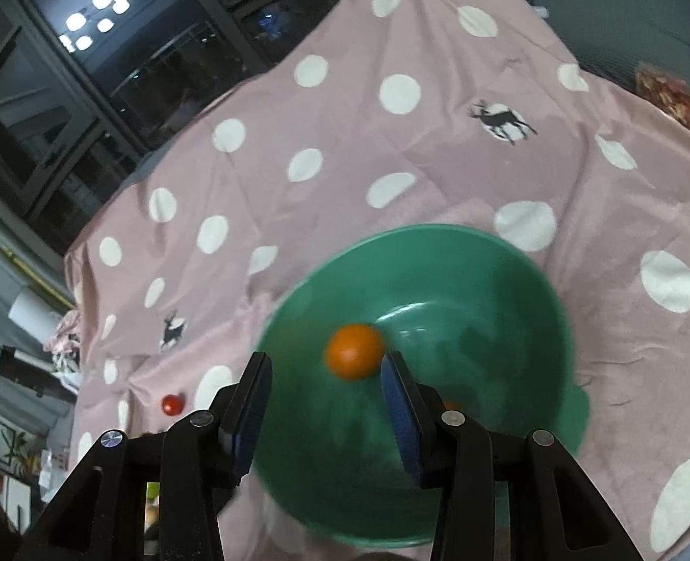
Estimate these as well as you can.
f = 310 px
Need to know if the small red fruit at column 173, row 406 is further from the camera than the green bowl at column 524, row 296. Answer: Yep.
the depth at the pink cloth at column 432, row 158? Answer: Roughly 38.2 cm.
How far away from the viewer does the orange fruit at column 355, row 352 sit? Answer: Depth: 21.8 cm.
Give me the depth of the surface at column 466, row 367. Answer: It's roughly 20.8 cm from the lens.
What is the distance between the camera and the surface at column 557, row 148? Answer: Roughly 30.1 cm from the viewpoint.
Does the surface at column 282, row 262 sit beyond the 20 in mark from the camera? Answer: Nope.
